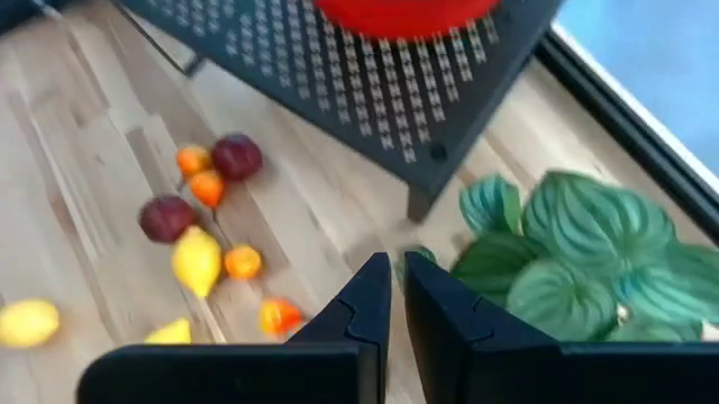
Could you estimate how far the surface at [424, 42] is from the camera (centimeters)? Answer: about 23.3 cm
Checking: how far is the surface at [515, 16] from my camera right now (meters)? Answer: about 0.230 m
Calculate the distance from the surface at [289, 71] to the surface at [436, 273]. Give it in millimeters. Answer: about 195 mm
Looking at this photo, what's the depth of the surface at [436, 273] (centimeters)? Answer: about 8.8 cm
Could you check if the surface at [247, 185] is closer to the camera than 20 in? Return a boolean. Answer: true
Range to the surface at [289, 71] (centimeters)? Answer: about 23.9 cm
